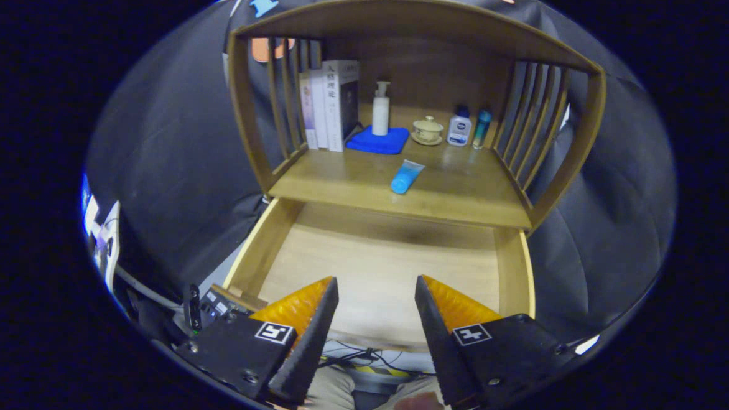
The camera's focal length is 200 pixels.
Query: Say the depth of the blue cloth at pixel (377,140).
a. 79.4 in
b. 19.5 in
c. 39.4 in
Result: b. 19.5 in
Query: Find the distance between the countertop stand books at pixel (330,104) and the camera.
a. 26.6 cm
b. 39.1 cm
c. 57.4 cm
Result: b. 39.1 cm
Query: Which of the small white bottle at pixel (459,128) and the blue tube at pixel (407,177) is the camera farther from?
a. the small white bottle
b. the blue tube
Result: a. the small white bottle
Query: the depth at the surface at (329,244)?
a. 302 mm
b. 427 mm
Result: b. 427 mm
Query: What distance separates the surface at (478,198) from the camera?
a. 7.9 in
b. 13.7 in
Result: b. 13.7 in
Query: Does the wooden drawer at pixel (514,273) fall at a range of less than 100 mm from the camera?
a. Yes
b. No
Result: b. No
